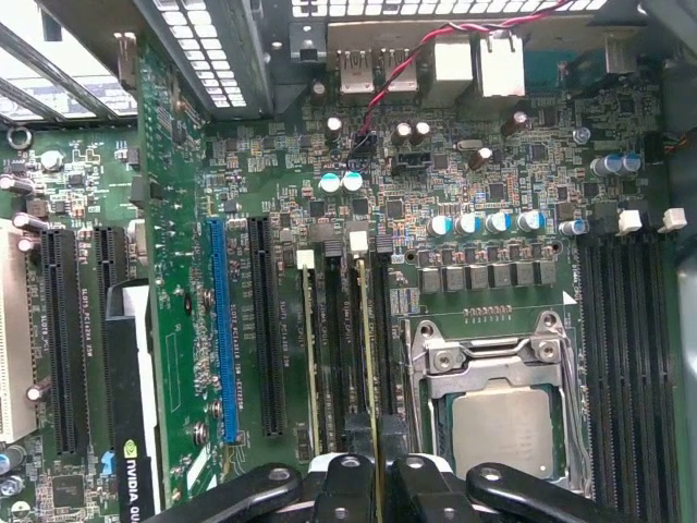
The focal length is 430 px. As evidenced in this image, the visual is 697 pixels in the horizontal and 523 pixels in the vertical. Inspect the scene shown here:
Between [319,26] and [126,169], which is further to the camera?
[126,169]

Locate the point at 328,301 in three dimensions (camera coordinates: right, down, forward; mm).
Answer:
(-8, 14, 181)

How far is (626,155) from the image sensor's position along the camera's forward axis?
18.7cm

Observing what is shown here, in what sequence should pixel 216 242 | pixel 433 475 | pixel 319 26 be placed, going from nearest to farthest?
pixel 433 475, pixel 319 26, pixel 216 242

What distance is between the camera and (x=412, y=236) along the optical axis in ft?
0.615

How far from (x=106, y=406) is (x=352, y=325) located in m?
0.107

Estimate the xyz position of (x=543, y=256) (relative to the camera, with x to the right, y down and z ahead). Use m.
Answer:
(0.088, -0.005, 0.192)

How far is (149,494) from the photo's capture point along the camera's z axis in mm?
112

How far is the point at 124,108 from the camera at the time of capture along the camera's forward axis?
0.557ft

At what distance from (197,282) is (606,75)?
0.179m

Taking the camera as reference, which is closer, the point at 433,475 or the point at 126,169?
the point at 433,475

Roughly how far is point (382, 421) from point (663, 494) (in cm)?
14.7

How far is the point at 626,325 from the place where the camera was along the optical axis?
0.194 metres

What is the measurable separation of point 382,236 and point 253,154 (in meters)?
0.067

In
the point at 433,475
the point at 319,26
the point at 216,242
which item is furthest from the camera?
the point at 216,242

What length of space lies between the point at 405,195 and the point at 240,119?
0.256 ft

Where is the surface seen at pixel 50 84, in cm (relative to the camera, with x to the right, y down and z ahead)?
(-11.8, -7.3, 17.0)

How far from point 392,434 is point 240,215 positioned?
106mm

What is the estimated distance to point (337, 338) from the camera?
0.598ft

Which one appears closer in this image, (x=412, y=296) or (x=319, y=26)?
(x=319, y=26)

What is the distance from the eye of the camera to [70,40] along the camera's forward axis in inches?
7.43

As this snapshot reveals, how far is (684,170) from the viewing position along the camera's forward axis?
190mm

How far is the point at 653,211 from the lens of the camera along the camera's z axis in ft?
0.586
